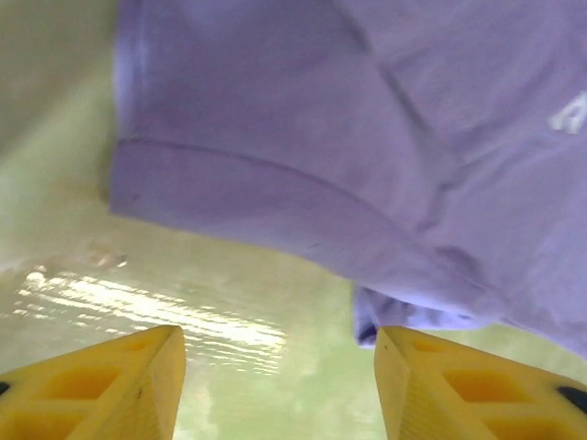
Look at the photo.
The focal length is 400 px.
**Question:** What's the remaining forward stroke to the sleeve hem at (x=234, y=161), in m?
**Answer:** 0.068m

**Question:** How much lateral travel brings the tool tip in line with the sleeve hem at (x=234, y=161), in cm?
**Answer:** left 1.7cm

